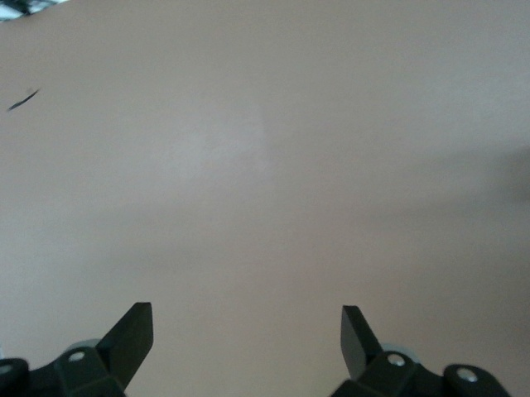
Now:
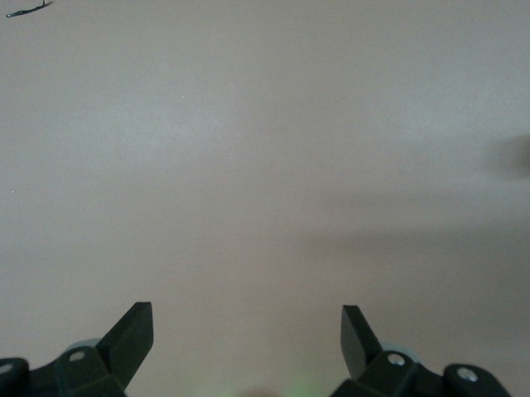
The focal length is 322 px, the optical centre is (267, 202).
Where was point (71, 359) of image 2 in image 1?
on the gripper
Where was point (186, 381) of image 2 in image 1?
out of view
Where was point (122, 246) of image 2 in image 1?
[124, 295]
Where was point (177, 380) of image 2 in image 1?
out of view
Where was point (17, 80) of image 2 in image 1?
[25, 160]
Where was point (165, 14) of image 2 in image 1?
[126, 79]
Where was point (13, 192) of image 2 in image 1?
[36, 254]
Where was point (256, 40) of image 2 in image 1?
[211, 86]
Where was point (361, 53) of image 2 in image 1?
[321, 79]
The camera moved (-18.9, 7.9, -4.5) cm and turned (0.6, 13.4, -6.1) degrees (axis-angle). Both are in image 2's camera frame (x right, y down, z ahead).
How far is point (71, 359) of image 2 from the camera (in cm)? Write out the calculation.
Same point in image 1: it moves with the camera, so can't triangulate
Estimated depth: about 10.2 cm
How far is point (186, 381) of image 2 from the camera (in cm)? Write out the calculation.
Same point in image 1: out of view, so can't triangulate
Estimated depth: about 68.4 cm
